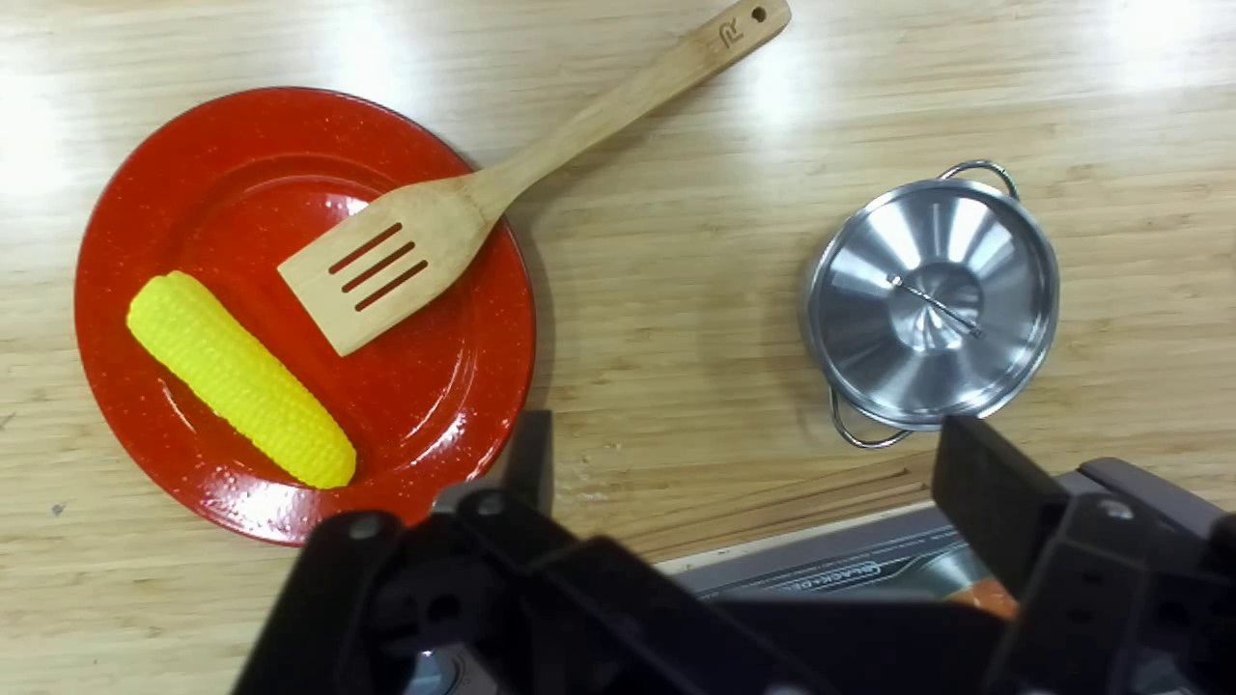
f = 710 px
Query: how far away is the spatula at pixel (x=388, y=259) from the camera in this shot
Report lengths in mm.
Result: 372 mm
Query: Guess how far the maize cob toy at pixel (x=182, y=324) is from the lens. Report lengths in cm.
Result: 36.9 cm
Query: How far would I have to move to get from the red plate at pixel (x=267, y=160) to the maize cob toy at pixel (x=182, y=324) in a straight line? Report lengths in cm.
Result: 9.8 cm
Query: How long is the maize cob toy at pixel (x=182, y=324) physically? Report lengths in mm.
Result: 145 mm
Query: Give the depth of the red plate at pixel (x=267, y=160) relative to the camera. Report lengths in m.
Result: 0.382 m
